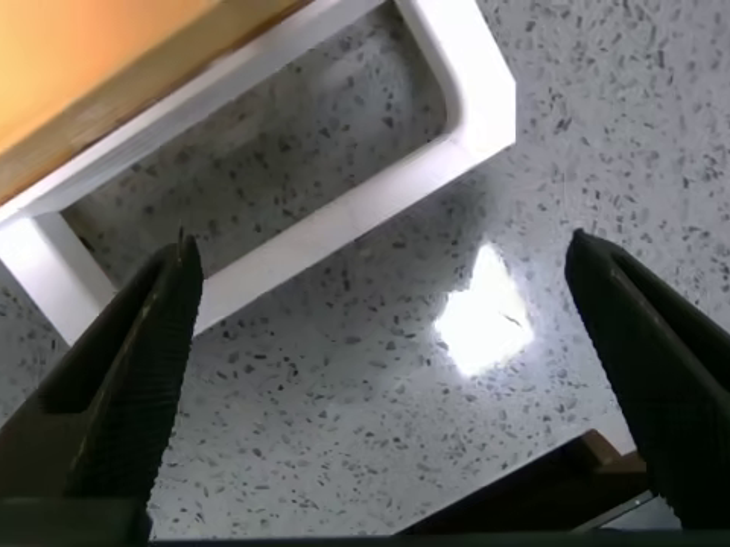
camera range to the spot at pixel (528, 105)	6.6 inches
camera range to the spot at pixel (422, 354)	7.1 inches
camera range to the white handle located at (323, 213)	5.5 inches
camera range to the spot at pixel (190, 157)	6.4 inches
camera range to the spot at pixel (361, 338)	7.0 inches
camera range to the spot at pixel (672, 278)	7.1 inches
